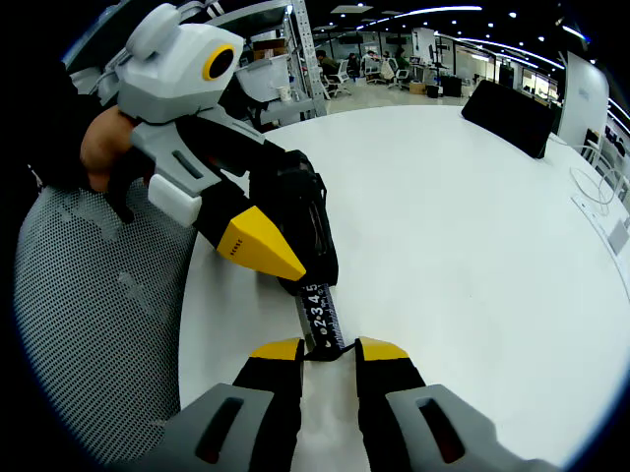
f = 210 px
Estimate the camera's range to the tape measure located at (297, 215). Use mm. 116 mm
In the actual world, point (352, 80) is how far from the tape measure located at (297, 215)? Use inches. 206.8 in
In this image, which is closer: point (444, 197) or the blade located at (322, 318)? the blade located at (322, 318)
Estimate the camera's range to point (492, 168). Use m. 0.216 m
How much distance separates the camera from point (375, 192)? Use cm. 21.6 cm
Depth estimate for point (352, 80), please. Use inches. 147.3 in
